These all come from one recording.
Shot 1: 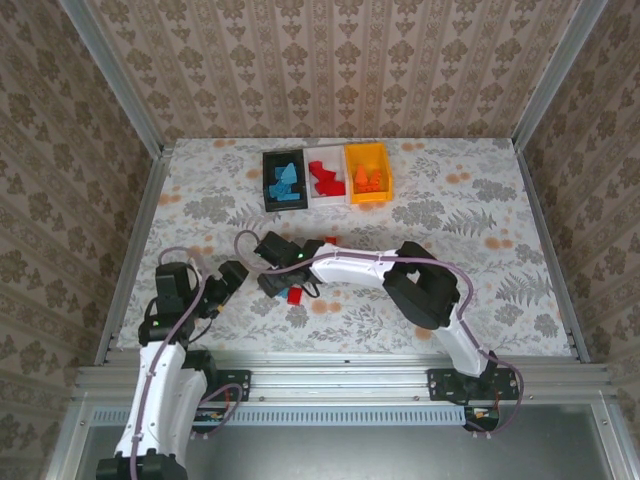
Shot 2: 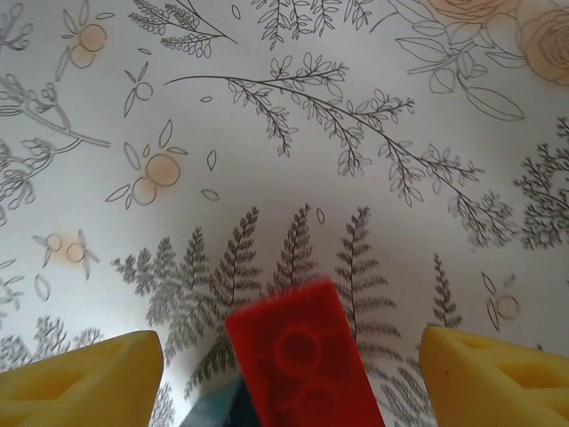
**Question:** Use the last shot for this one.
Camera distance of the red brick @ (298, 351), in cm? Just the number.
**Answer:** 9.5

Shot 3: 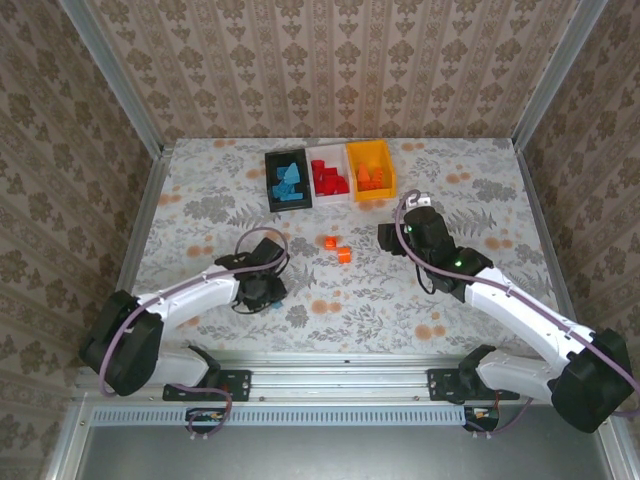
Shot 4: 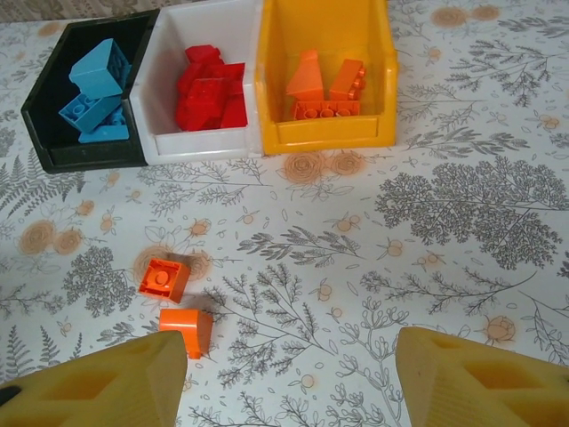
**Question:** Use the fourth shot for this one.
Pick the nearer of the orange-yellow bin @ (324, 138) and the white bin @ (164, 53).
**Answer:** orange-yellow bin

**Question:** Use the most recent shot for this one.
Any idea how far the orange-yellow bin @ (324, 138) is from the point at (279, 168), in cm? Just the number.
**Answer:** 6.0

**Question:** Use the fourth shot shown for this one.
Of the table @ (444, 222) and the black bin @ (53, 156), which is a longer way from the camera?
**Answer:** black bin

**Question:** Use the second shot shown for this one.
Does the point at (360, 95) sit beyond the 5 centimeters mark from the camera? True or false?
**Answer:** true

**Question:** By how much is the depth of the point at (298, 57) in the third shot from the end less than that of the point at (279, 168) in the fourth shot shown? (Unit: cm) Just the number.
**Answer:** 22.8

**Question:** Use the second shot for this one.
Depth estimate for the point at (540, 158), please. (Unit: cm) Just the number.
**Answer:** 11.5

